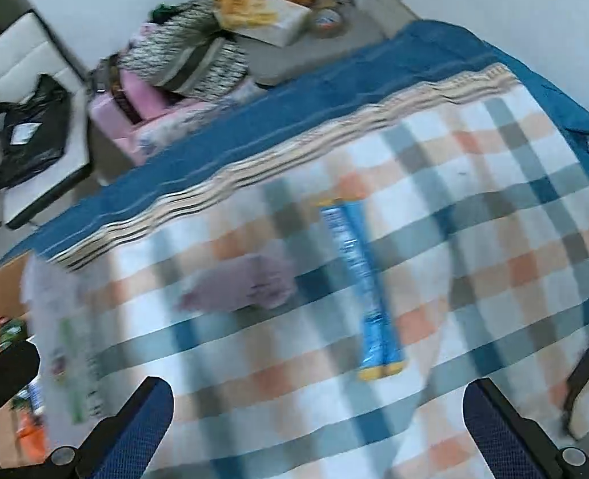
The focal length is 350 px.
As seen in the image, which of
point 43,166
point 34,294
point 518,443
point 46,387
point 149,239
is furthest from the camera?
point 43,166

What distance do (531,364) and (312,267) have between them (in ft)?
0.80

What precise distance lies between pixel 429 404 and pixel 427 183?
21.4 cm

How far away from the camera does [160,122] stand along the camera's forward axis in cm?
98.0

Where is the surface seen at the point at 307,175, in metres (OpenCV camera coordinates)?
(0.013, -0.069, 0.372)

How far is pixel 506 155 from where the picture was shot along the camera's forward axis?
33.5 cm

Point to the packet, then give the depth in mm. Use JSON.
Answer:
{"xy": [362, 285], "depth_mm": 309}

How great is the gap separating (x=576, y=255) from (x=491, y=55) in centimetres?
27.0

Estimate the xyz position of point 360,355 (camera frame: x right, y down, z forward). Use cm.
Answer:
(5.9, 10.3, 30.0)

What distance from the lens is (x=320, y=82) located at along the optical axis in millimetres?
422

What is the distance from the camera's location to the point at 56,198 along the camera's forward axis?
0.94 meters

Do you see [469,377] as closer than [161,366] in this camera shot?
Yes

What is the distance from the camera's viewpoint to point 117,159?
110.6 centimetres

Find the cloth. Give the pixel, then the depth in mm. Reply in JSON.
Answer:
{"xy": [239, 283], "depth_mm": 317}

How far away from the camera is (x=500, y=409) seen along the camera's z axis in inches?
2.95

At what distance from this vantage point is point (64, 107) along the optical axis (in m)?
0.98

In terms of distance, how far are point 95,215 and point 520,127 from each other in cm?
54.5

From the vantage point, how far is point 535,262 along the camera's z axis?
0.973 feet

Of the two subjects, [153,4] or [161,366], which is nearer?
[161,366]
